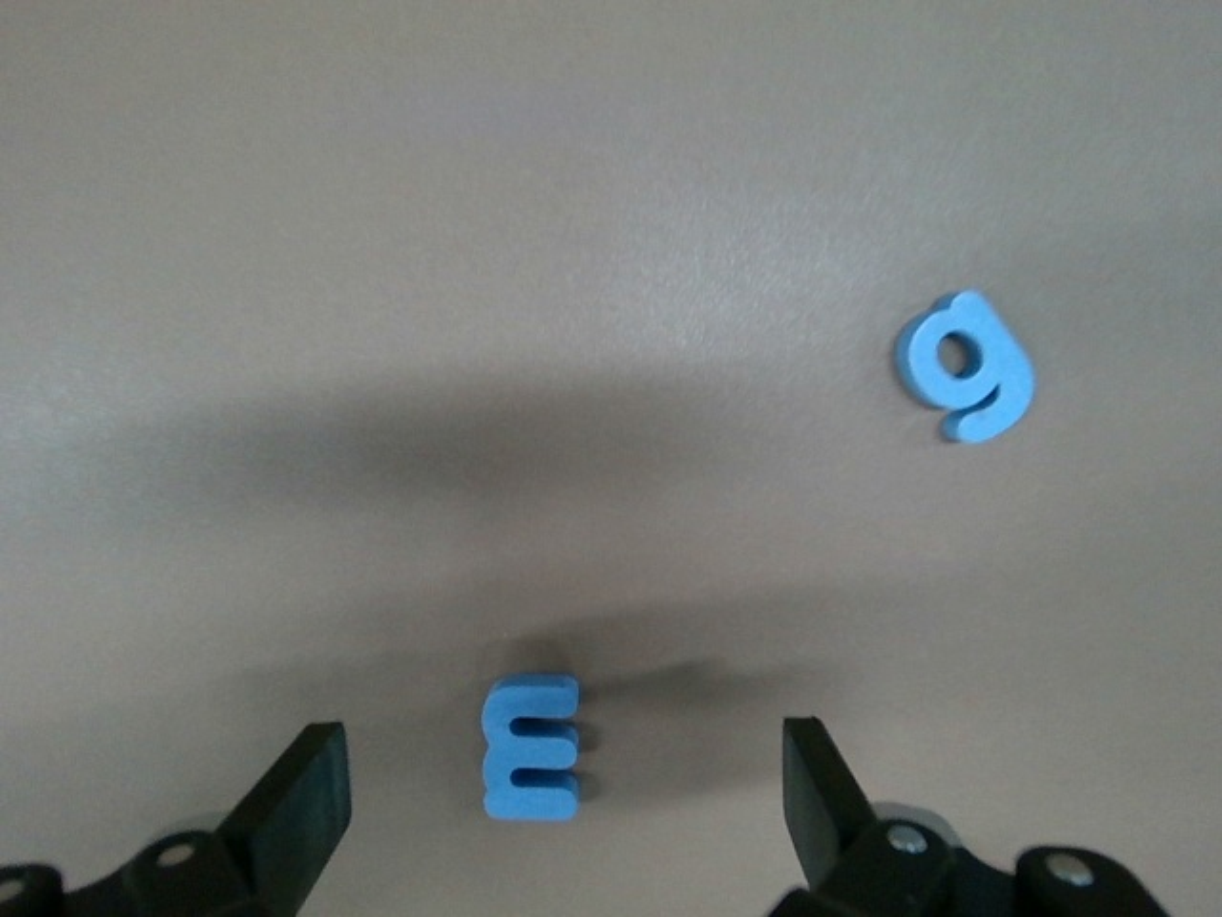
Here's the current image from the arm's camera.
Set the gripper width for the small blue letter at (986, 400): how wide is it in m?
0.025 metres
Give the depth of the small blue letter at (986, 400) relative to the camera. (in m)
0.174 metres
